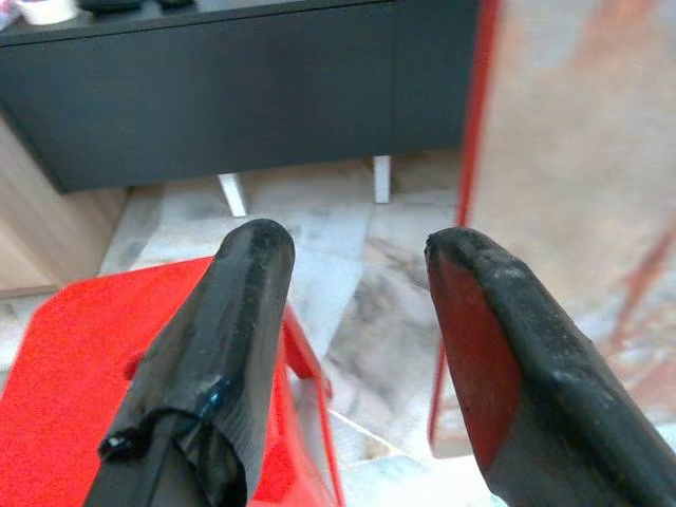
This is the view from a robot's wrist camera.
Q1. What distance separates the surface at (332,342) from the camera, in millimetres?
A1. about 885 mm

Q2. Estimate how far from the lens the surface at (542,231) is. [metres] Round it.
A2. about 0.25 m

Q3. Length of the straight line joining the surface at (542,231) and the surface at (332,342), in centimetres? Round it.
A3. about 68 cm

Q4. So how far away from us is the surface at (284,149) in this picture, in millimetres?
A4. about 925 mm

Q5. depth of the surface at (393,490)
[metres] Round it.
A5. about 0.69 m

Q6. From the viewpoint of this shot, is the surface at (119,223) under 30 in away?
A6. no

